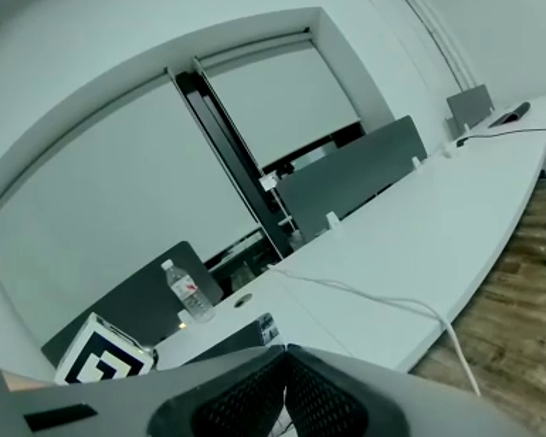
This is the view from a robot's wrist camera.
The surface at column 220, row 119 from the surface at column 404, row 285, distance? [mm]
Estimated: 1023 mm.
Give the 3D distance separating the surface at column 460, row 129 and the surface at column 182, row 53. [mm]
roughly 1628 mm
Is the surface at column 210, row 322 at a shallower depth than the surface at column 170, row 145?
yep
Between the surface at column 436, row 180 and the surface at column 460, row 129, which is nearer the lens?
The surface at column 436, row 180, by the look of it.
